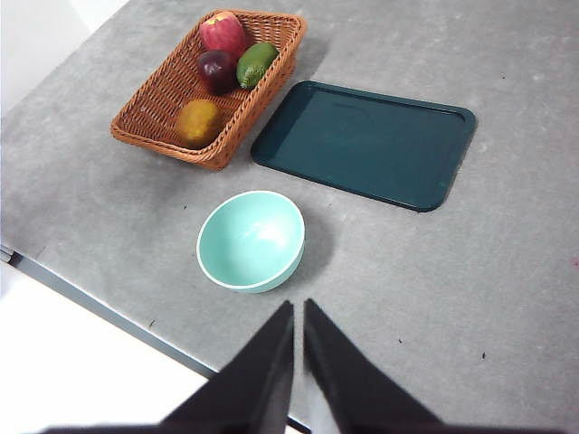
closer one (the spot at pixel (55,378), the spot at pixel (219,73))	The spot at pixel (55,378)
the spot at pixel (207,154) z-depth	20.0 in
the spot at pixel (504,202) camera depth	17.7 in
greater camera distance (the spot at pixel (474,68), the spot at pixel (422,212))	The spot at pixel (474,68)
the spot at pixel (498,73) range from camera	21.7 in
